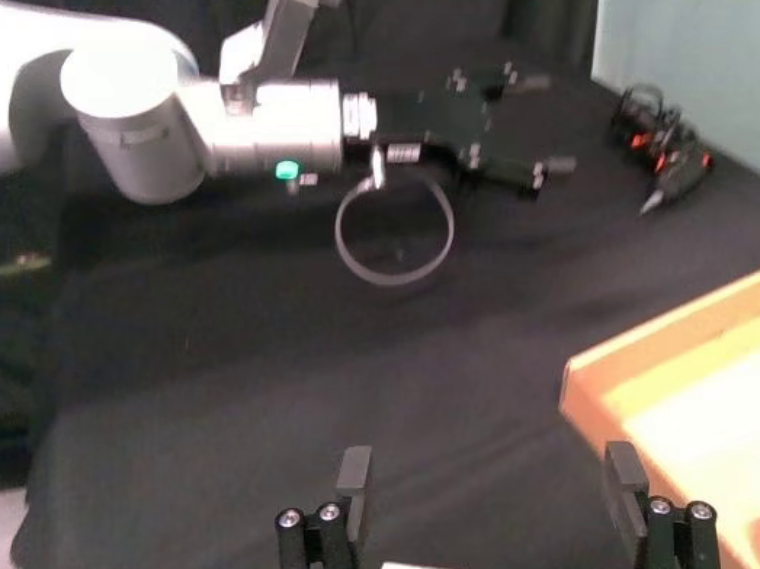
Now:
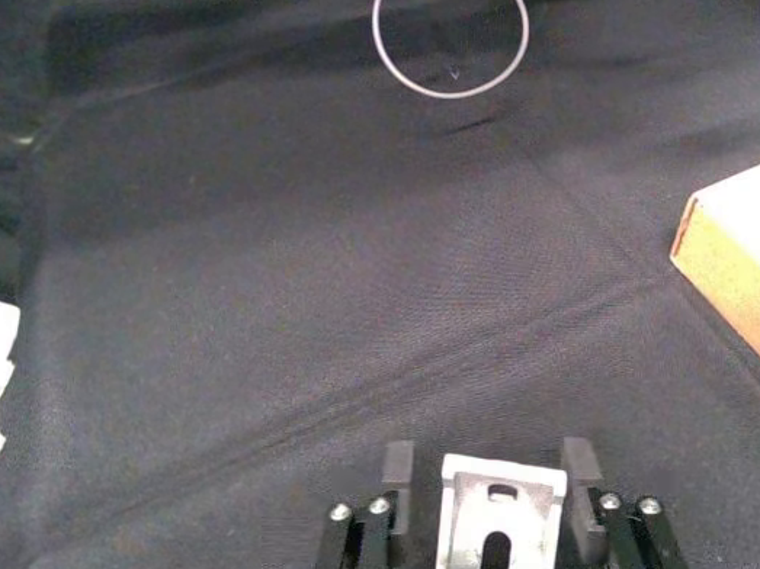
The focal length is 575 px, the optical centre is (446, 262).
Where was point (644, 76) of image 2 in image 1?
[547, 254]
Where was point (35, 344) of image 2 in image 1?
[50, 489]
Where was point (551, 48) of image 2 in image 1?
[476, 231]
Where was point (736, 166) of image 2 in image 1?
[612, 329]
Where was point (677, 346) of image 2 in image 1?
[562, 476]
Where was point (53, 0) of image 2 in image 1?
[69, 182]
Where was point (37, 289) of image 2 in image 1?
[52, 442]
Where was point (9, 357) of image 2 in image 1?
[30, 499]
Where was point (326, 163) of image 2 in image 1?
[296, 329]
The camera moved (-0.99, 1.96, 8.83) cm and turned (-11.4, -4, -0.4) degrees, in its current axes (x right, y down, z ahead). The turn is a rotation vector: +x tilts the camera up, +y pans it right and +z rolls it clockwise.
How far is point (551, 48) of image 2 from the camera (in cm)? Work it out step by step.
In image 1: (476, 231)
Lens distortion: small
Corrected for the turn = (476, 231) rotated by (11.4, 4, 0.4) degrees = (519, 113)
Disparity in y = 113 - 48 = 65 px
Pixels from centre = 113 - 262 = -149 px
Depth = (focal length * move down - pixels from centre * move ahead) / disparity = (575 * 1.96 - (-149) * 8.83) / 65 = (1127 - (-1315.67)) / 65 = 2442.67 / 65 = 37.6 cm
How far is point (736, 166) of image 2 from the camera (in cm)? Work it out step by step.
In image 1: (612, 329)
Lens distortion: small
Corrected for the turn = (612, 329) rotated by (11.4, 4, 0.4) degrees = (656, 216)
Disparity in x = 656 - 736 = -80 px
Pixels from centre = 656 - 446 = 210 px
Depth = (focal length * move right - pixels from centre * move ahead) / disparity = (575 * (-0.99) - 210 * 8.83) / (-80) = (-569.25 - 1854.3) / (-80) = -2423.55 / (-80) = 30.3 cm
